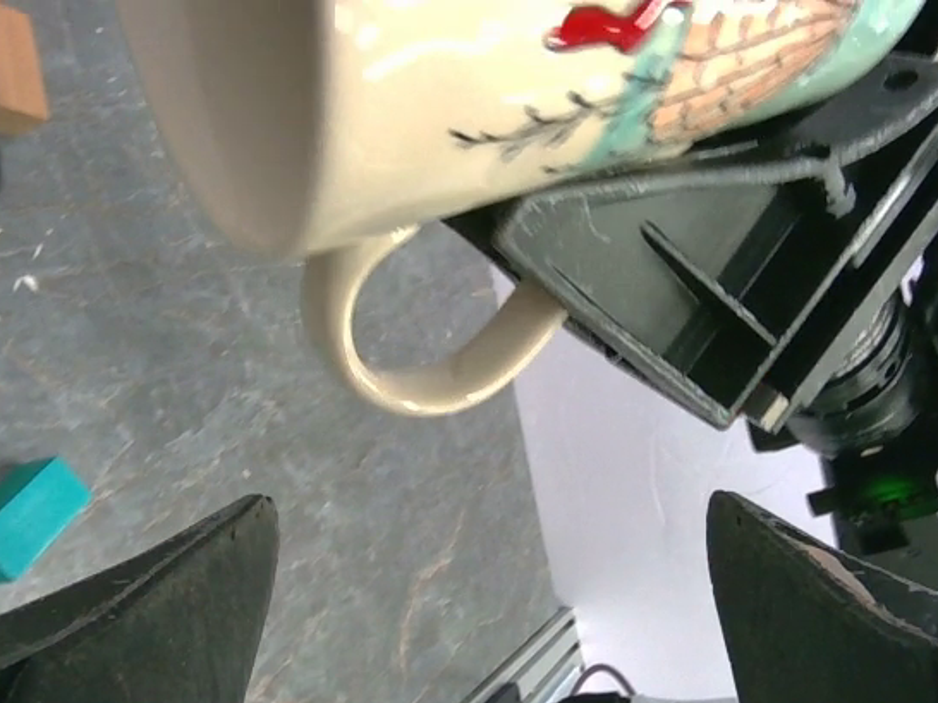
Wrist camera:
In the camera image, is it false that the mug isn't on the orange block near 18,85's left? no
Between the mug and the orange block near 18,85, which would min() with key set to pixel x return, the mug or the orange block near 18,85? the orange block
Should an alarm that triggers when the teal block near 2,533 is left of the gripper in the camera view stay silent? no
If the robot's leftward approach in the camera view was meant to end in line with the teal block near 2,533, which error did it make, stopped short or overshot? stopped short
